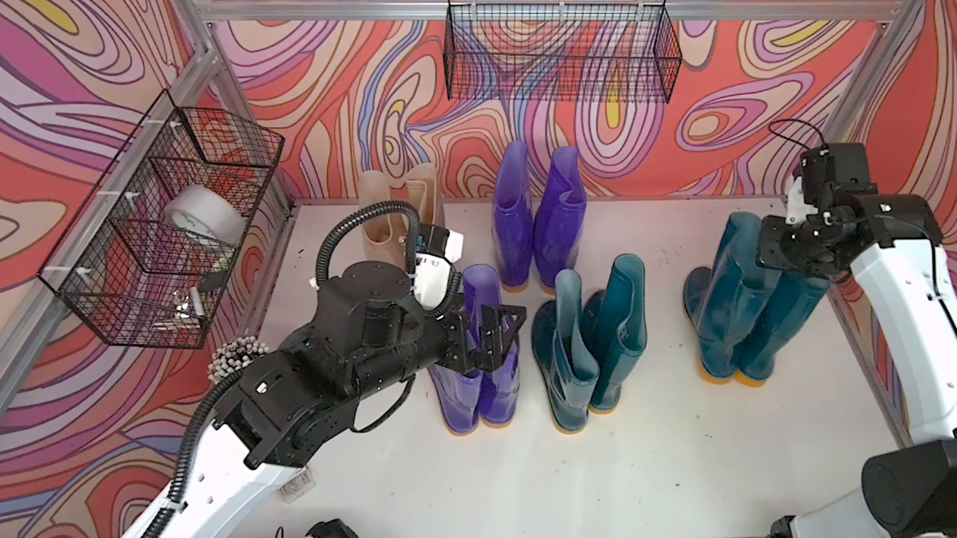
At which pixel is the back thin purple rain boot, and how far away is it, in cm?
(512, 208), 85.4 cm
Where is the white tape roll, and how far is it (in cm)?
(205, 211), 75.2 cm
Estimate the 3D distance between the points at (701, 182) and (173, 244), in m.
1.051
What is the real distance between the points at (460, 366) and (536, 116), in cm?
70.9
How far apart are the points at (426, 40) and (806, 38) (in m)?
0.690
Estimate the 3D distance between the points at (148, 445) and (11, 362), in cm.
30.8
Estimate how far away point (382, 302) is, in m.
0.437
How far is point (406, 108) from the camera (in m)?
1.093
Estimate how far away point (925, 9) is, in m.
0.886
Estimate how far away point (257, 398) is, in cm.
42.0
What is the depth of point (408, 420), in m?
0.908
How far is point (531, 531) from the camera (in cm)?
80.0
